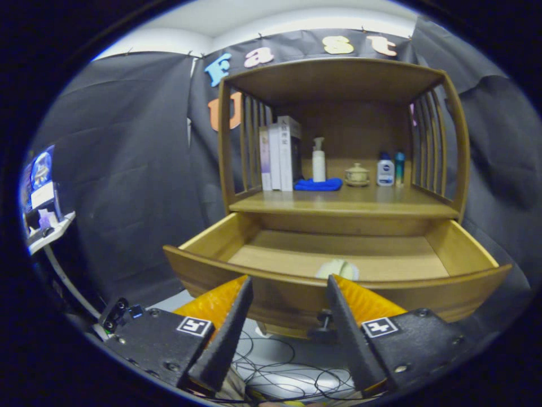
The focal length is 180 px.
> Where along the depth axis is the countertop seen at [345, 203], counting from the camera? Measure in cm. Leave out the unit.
37.3
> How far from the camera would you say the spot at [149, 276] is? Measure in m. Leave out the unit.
0.818
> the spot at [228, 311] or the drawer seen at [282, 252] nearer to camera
spot at [228, 311]
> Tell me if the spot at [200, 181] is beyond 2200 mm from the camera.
no
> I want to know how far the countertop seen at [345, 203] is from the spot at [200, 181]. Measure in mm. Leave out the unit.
1017
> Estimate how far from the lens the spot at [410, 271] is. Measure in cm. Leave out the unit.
25.1
